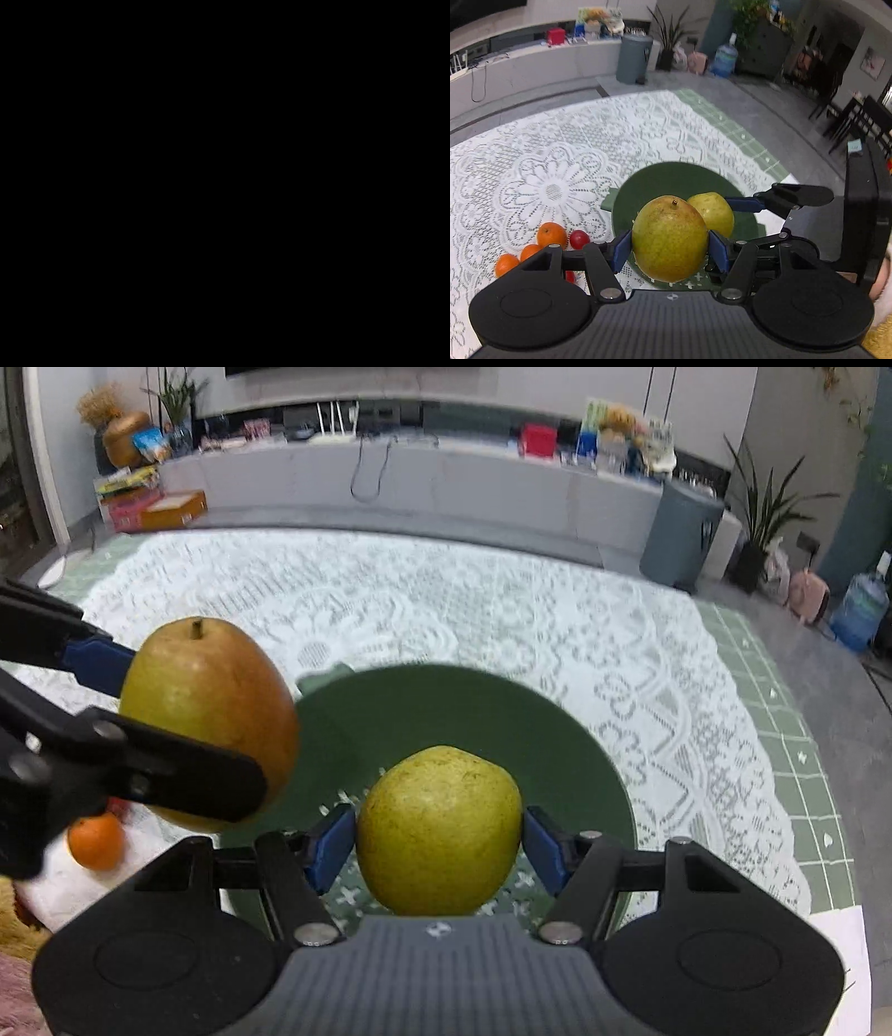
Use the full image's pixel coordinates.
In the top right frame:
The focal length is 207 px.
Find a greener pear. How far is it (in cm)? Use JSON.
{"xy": [715, 213], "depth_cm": 22.3}
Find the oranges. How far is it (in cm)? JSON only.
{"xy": [552, 235], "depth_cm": 23.9}
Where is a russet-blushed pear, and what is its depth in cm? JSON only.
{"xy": [669, 239], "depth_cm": 12.0}
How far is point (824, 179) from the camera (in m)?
1.427
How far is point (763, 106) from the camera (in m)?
2.005
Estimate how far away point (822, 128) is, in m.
2.375
